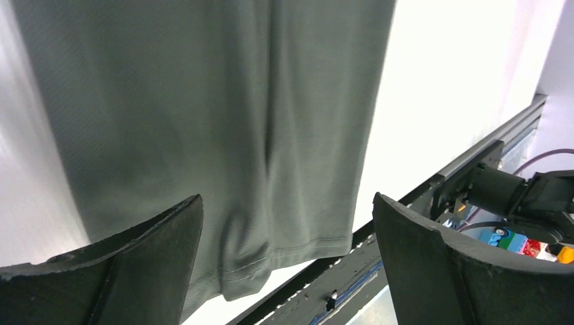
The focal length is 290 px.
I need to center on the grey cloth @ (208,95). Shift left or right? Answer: Left.
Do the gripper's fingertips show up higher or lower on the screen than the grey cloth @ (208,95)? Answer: Lower.
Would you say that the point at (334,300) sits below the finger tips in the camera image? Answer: Yes.
